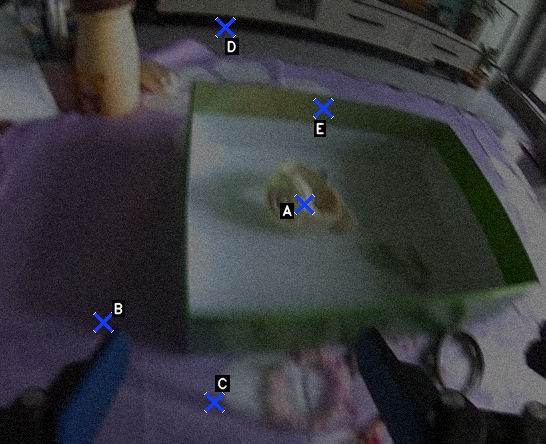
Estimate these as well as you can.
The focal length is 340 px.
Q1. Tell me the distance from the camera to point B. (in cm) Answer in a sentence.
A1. In this image, the depth of point B is roughly 19.1cm.

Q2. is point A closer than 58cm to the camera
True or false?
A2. true

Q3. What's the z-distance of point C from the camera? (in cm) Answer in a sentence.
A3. Point C has a depth from the camera of 18.0cm.

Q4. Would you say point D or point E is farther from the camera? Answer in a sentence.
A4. In terms of distance to the camera, between point D and point E the larger belongs to point D.

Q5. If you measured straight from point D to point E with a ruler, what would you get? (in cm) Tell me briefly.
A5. Straight-line distance, point D to point E: 165.9cm.

